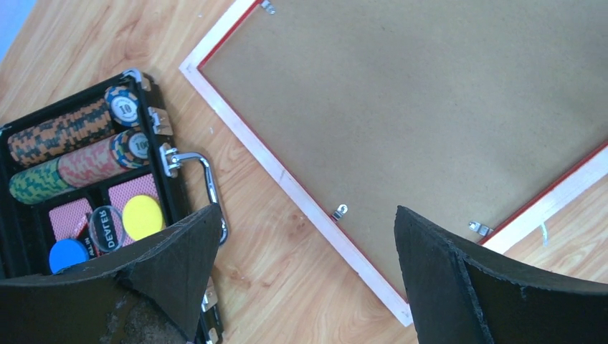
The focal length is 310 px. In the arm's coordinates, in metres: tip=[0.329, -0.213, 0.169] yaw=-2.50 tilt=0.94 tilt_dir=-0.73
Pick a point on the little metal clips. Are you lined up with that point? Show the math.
Little metal clips: pixel (338, 211)
Spot straight below the gripper: (349, 196)
Error right in the image: about -0.009 m
Error up in the image: about -0.014 m
Image right, in the arm's axes = (cos(yaw), sin(yaw)) = (cos(-2.50), sin(-2.50)) = (-0.801, -0.598)
Image up, in the arm's axes = (-sin(yaw), cos(yaw)) = (0.598, -0.801)
Move = error right * image right + error up * image up = -0.009 * (-0.801, -0.598) + (-0.014) * (0.598, -0.801) = (-0.001, 0.017) m
Target = tip + move = (0.329, -0.213) + (-0.001, 0.017) = (0.328, -0.196) m
Distance to move = sqrt((-0.001)^2 + 0.017^2) = 0.017 m
Lined up (within 0.02 m)? 0.017 < 0.02, so yes
